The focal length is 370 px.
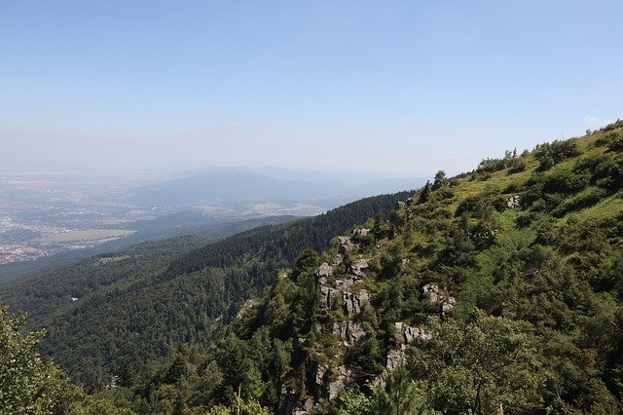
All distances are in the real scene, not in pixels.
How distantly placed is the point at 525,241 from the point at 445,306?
16.0m

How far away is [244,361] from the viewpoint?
5362 cm

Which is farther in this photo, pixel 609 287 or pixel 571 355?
pixel 609 287

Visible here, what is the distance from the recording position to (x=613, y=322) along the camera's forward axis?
27.9m

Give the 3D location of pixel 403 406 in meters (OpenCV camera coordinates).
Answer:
(4.89, 10.59, 19.45)

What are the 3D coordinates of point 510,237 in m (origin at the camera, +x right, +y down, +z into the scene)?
(29.27, 4.36, 53.78)

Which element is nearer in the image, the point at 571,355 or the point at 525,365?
the point at 525,365

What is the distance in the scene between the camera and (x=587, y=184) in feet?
180

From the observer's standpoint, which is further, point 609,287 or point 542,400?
point 609,287

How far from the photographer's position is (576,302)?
36.4m

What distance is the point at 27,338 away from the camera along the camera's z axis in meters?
24.7

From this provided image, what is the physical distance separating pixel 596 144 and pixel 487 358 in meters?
61.7

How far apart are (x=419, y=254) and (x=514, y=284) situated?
54.5 ft

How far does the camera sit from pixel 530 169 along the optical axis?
235 feet

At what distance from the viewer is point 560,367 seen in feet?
94.4

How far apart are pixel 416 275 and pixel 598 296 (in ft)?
70.9

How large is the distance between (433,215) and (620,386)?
4276cm

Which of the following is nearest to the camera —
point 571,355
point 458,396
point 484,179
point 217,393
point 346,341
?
point 458,396

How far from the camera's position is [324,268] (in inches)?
2437

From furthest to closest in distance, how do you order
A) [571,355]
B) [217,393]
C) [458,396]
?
[217,393] → [571,355] → [458,396]

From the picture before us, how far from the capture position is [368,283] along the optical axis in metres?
55.4

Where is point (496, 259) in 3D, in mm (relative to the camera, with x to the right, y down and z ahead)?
(25600, 7189, 50500)

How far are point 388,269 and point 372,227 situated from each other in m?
17.9
